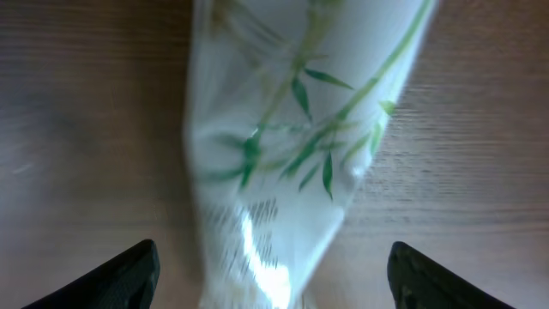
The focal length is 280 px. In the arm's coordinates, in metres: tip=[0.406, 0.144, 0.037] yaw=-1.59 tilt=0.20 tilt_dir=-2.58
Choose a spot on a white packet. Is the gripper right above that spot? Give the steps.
White packet: at (302, 63)
Where the gripper would land: (261, 170)
Gap right in the picture ≈ 0.016 m
Gap up in the picture ≈ 0.051 m
Picture right, in the arm's axes = (cos(yaw), sin(yaw)) = (cos(-1.59), sin(-1.59)) = (-0.019, -1.000)
Picture up, in the arm's axes = (-sin(yaw), cos(yaw)) = (1.000, -0.019)
Move = gap right * picture right + gap up * picture up = 0.016 * (-0.019, -1.000) + 0.051 * (1.000, -0.019) = (0.051, -0.017) m
Goal = tip + move = (0.406, 0.144) + (0.051, -0.017) = (0.457, 0.127) m
Length of the move = sqrt(0.051^2 + (-0.017)^2) = 0.054 m
Lined up (within 0.02 m)? 0.054 >= 0.02, so no
